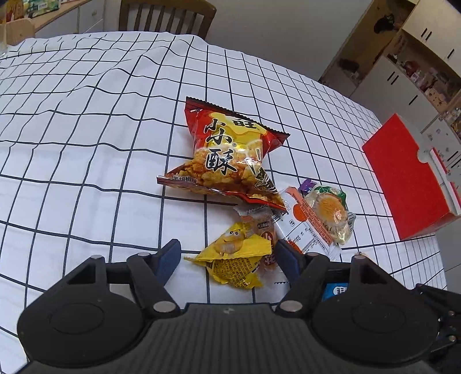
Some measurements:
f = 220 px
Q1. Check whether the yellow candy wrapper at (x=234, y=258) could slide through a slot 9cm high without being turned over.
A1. yes

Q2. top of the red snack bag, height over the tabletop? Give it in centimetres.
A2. It reaches 6.2cm.

